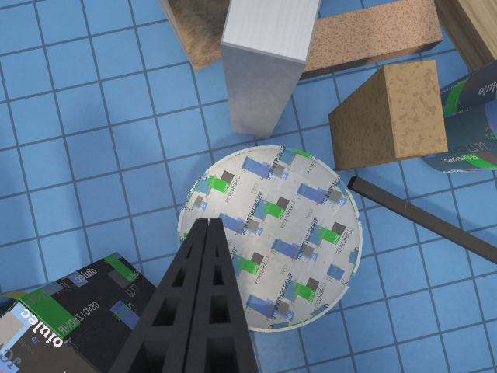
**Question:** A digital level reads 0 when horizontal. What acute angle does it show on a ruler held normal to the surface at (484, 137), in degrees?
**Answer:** 0 deg.

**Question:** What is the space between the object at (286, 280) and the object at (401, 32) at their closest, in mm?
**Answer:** 59 millimeters.

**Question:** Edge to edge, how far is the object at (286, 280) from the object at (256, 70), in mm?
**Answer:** 7 millimeters.

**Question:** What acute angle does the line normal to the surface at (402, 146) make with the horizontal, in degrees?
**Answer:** 90 deg.

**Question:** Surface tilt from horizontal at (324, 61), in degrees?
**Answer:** 1 deg.

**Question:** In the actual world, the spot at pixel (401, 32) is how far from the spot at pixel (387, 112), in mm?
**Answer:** 131 millimeters.

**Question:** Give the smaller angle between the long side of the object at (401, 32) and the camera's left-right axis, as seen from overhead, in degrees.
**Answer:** 14 deg.

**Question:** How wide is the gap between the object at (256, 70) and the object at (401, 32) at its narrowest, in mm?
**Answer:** 16 millimeters.

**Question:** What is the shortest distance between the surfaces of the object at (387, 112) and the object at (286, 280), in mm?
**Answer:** 5 millimeters.

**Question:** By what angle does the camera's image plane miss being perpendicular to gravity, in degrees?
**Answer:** 2 deg.

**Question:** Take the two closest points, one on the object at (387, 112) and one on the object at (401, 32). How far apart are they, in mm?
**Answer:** 35 millimeters.

